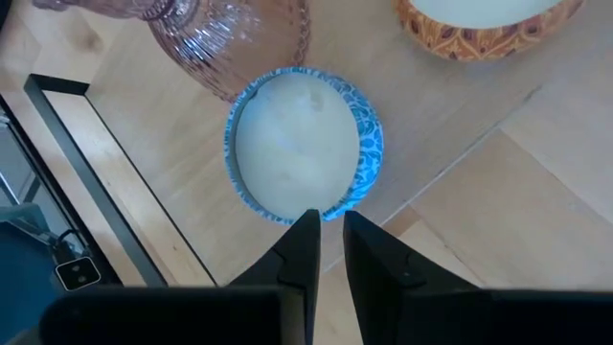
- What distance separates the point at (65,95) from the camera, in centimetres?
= 19.6
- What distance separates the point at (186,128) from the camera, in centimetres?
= 17.9
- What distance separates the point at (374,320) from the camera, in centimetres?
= 7.5
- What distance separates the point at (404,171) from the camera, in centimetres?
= 13.2
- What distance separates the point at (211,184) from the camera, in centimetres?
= 17.5
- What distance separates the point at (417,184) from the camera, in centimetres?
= 13.0
